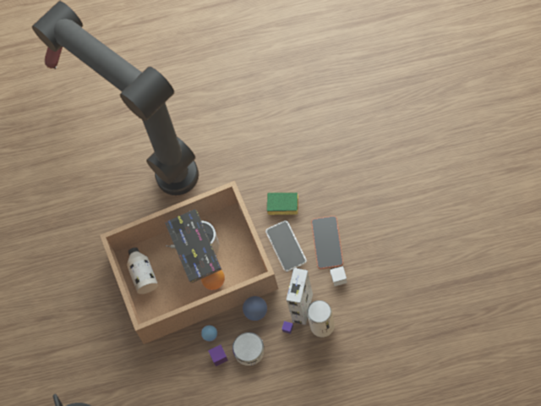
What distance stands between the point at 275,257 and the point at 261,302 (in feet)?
0.541

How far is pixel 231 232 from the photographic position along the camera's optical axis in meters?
3.915

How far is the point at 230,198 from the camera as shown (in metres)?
3.906

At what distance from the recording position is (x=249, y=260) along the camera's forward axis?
3875 millimetres

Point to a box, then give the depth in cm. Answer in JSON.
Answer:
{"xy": [193, 246], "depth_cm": 377.4}

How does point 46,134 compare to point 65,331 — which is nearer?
point 65,331

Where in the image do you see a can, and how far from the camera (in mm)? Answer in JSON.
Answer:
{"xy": [248, 348], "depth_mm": 3739}

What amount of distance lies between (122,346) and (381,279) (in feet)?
2.414

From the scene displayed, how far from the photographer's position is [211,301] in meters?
3.729

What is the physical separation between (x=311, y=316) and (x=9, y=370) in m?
0.856

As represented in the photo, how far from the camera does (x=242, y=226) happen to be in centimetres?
391.9

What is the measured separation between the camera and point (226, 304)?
378.5cm

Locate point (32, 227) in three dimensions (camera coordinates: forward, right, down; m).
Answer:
(3.989, -0.683, 0.069)

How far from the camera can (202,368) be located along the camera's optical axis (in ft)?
12.363

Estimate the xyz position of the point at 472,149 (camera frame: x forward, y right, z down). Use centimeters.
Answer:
(394.2, 57.4, -15.2)

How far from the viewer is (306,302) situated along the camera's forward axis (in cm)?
372.8

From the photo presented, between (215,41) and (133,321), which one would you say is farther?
(215,41)

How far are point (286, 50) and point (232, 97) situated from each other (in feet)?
0.726
